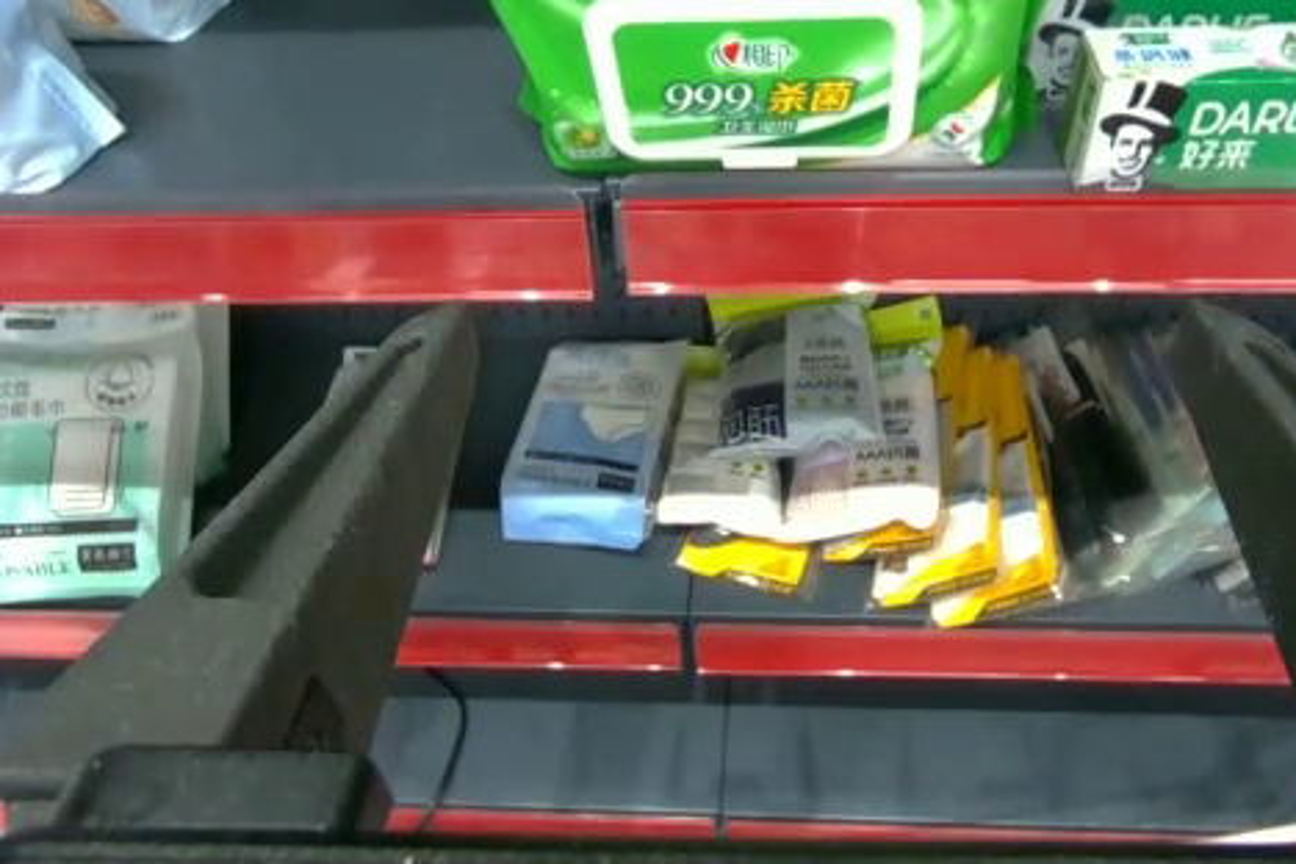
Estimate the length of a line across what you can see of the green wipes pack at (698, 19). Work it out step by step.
Real size ≈ 18.6 cm
Endpoints: (502, 19), (1034, 19)
Apparent size = 1034 - 502 = 532 px
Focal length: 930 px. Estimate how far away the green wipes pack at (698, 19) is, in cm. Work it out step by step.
Distance = focal length × real size / apparent size = 930 × 18.6 / 532 = 32.5 cm
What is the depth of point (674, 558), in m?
0.74
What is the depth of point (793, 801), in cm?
95.9
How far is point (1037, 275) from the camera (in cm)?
37.8
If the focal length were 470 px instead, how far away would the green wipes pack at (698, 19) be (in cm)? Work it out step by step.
Distance = focal length × real size / apparent size = 470 × 18.6 / 532 = 16.4 cm
